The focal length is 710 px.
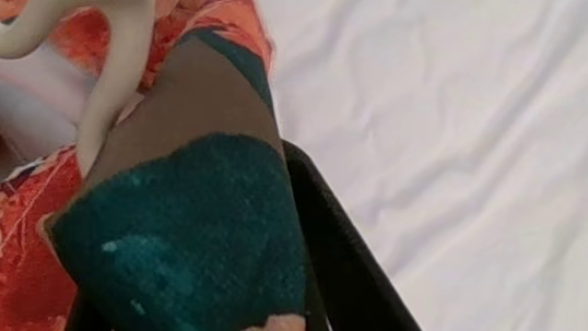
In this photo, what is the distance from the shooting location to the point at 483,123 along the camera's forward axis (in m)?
0.631

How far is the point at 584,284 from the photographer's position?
0.665 m

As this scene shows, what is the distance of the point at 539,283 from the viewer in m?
0.644

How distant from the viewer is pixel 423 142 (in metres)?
0.607

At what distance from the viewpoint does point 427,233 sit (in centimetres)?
60.1

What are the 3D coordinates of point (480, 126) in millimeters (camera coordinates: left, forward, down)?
(-151, 630, -32)

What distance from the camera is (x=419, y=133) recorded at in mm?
606

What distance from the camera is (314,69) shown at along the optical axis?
56.6cm

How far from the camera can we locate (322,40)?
0.571 metres

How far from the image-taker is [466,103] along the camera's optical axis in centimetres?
62.6
